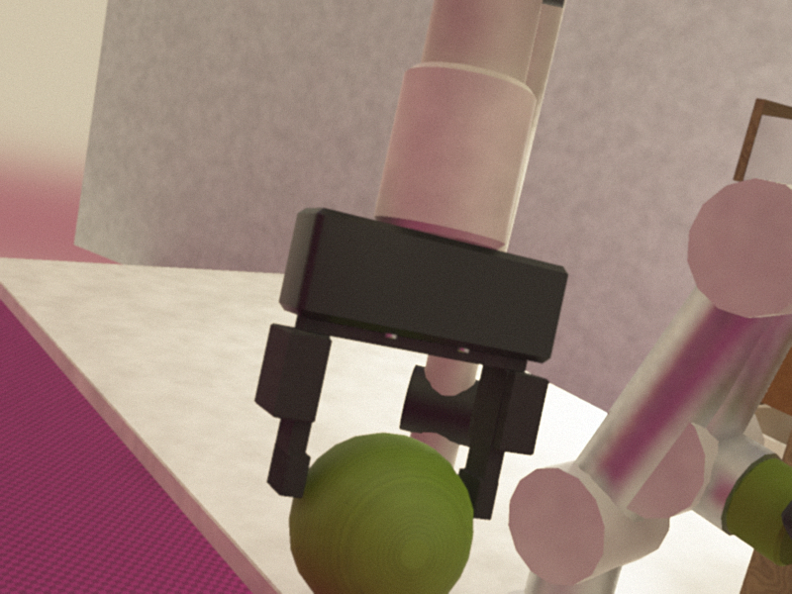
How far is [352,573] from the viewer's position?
1.191 ft

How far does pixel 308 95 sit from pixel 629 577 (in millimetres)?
3717

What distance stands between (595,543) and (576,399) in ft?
3.044

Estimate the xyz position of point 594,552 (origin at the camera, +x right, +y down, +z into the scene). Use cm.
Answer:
(15.6, 20.1, 74.0)

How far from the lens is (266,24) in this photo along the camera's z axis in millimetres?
4565

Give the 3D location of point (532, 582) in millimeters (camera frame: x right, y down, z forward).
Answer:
(117, 246, 809)

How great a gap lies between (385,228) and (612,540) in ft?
1.512

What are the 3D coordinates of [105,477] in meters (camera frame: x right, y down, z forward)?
(-0.843, 0.524, 2.728)

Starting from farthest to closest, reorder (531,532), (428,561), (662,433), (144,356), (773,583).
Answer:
(144,356), (773,583), (531,532), (662,433), (428,561)

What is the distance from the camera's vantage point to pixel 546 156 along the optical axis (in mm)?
3819

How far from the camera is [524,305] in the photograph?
0.404 meters

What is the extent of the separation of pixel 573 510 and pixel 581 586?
0.242 ft

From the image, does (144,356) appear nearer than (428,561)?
No

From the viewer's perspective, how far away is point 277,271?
4.635 meters

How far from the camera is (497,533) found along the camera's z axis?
106.4 centimetres

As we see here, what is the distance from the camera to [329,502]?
0.369 metres

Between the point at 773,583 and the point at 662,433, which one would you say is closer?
the point at 662,433

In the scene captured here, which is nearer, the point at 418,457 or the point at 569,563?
the point at 418,457

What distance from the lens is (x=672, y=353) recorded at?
71.0 centimetres

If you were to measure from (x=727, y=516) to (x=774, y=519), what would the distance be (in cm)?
3.9

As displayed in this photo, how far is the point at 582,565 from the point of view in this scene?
0.748m

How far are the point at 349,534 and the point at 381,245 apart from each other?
0.373ft

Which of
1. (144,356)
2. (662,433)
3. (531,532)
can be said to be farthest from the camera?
(144,356)
